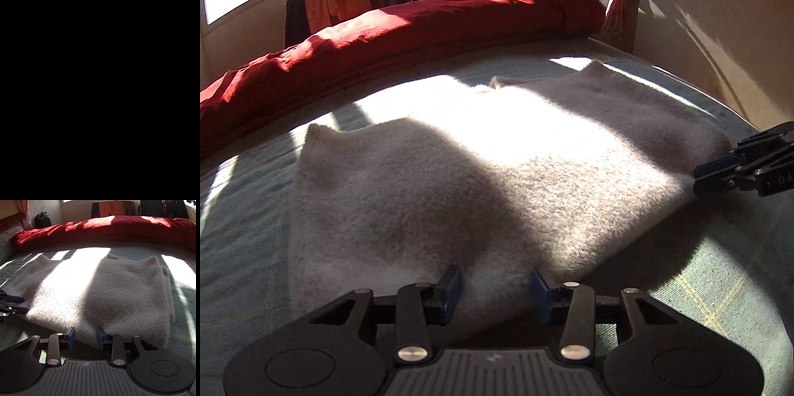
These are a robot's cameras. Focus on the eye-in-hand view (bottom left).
Which is more close to camera, the rolled red duvet at (120, 233) or the fluffy cream garment at (105, 290)?
The fluffy cream garment is closest.
How far away does the black backpack at (42, 221) sit from the point where this was shot? Answer in centimetres.
I'd estimate 135.9 centimetres.
Estimate depth: the point at (36, 266). Answer in centimetres.
Estimated at 37.0 centimetres.
